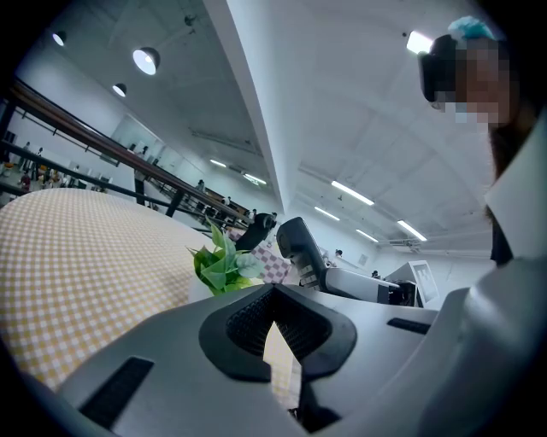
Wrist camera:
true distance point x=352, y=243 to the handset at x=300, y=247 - 673 cm
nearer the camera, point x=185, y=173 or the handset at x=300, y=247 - the handset at x=300, y=247
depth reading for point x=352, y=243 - 557 cm
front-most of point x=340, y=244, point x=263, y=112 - point x=263, y=112
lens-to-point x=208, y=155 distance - 626 cm
